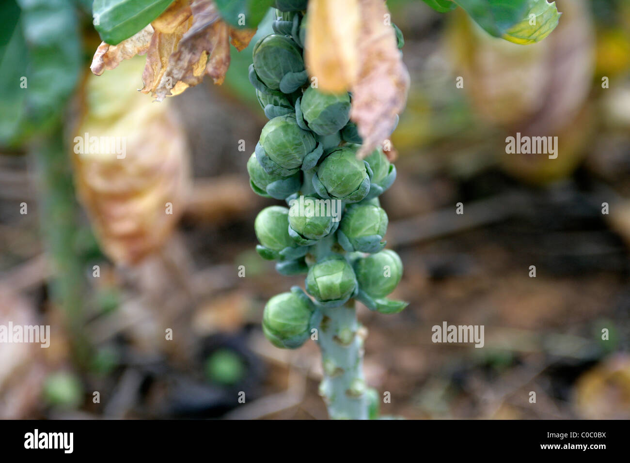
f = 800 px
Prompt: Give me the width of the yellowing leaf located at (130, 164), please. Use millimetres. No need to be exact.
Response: Looks like 103 mm.

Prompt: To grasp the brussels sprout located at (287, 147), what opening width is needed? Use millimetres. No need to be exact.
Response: About 34 mm across.

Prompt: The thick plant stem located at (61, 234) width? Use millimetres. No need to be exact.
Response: Maybe 32 mm.

